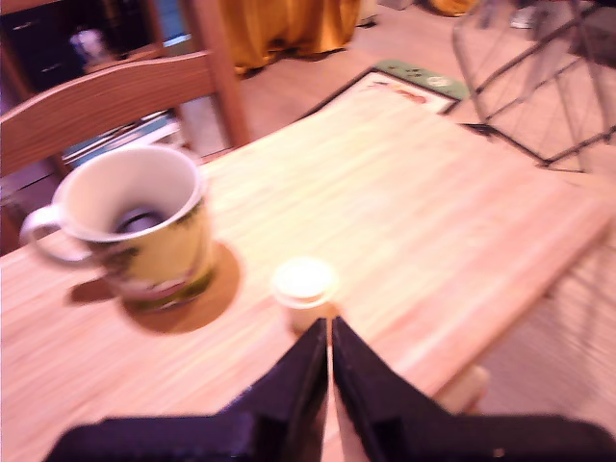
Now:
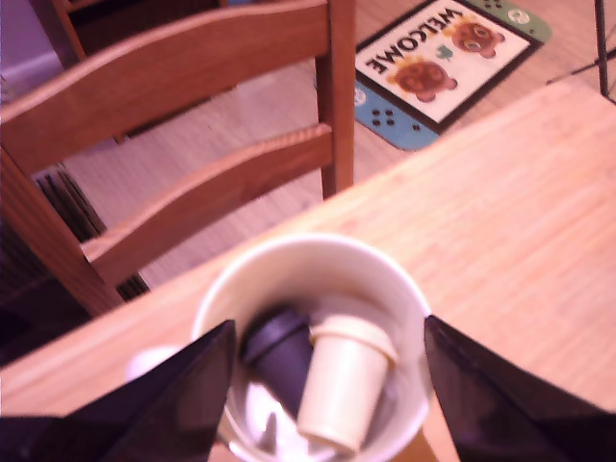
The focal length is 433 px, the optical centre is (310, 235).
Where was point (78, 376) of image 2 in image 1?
[6, 279]
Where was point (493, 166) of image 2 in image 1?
[314, 140]
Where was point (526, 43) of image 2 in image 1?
[446, 102]
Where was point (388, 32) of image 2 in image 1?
[325, 104]
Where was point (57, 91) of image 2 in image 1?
[5, 121]
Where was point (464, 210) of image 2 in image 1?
[290, 166]
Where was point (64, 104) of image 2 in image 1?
[10, 130]
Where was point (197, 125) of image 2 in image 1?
hidden
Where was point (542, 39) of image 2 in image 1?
[459, 97]
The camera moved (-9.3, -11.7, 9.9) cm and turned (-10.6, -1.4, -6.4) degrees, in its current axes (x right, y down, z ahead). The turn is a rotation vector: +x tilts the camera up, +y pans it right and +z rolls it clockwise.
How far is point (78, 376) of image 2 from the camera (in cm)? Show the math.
Match in image 1: (6, 279)
Lens distortion: small
Corrected for the turn = (6, 279) rotated by (10.6, 1.4, 6.4) degrees = (21, 165)
Shift in y = 165 - 376 = -211 px
Pixels from centre = 165 - 235 = -70 px
Depth = (focal length * move down - pixels from centre * move ahead) / shift = (433 * (-11.7) - (-70) * 9.9) / (-211) = (-5066.1 - (-693)) / (-211) = -4373.1 / (-211) = 20.7 cm
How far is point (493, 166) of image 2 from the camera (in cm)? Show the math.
Match in image 1: (314, 140)
Lens distortion: small
Corrected for the turn = (314, 140) rotated by (10.6, 1.4, 6.4) degrees = (341, 53)
Shift in x = 341 - 493 = -152 px
Pixels from centre = 341 - 310 = 31 px
Depth = (focal length * move right - pixels from centre * move ahead) / shift = (433 * (-9.3) - 31 * 9.9) / (-152) = (-4026.9 - 306.9) / (-152) = -4333.8 / (-152) = 28.5 cm
